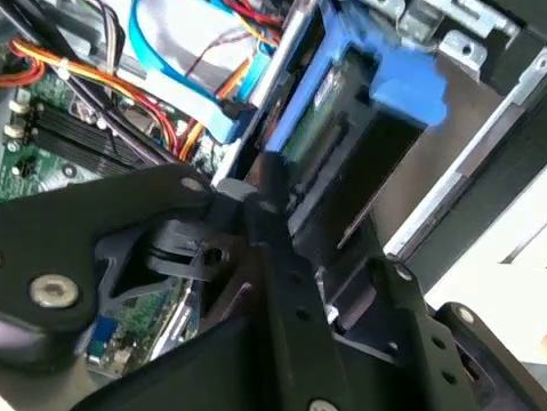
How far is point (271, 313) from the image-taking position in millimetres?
79

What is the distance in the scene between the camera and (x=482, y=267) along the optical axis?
0.404 metres

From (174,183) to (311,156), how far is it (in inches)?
1.75

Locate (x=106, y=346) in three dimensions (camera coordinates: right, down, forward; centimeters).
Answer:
(-16.3, 13.8, 43.6)

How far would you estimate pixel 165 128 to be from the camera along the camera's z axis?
0.884 ft

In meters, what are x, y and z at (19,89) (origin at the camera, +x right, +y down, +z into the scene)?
(-0.176, -0.081, 0.317)

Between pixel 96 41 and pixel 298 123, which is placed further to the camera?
pixel 96 41

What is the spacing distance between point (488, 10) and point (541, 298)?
0.364 metres

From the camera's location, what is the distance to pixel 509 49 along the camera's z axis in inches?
5.97

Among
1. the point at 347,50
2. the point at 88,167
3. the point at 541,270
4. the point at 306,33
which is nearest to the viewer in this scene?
the point at 347,50

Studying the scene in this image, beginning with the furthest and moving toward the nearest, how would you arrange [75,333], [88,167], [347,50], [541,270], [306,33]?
[541,270] > [88,167] > [306,33] > [347,50] > [75,333]

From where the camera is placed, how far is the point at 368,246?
0.436 feet

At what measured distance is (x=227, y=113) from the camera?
0.470 feet

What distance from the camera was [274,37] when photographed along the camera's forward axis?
0.697 ft

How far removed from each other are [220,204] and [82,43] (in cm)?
25.5

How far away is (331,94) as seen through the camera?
0.439 feet

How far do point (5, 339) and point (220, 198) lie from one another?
64mm

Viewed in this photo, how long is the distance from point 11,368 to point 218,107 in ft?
0.323

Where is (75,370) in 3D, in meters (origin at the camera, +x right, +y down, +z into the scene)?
(-0.030, 0.025, 0.068)

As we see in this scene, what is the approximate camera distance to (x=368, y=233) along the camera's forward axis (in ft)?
0.452

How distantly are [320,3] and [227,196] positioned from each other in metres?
0.090

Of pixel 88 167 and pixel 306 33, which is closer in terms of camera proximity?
pixel 306 33

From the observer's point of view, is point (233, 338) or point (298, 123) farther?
point (298, 123)
